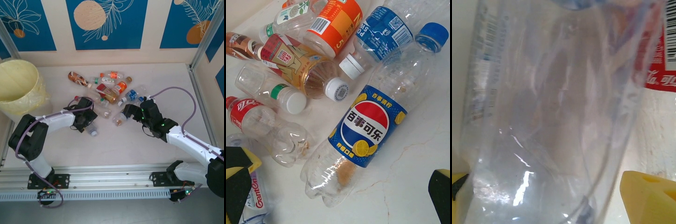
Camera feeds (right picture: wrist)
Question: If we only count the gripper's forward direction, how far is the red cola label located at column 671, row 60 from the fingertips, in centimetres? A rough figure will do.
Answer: Looks like 5 cm.

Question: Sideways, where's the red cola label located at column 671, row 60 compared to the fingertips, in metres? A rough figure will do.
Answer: My estimate is 0.08 m to the right.

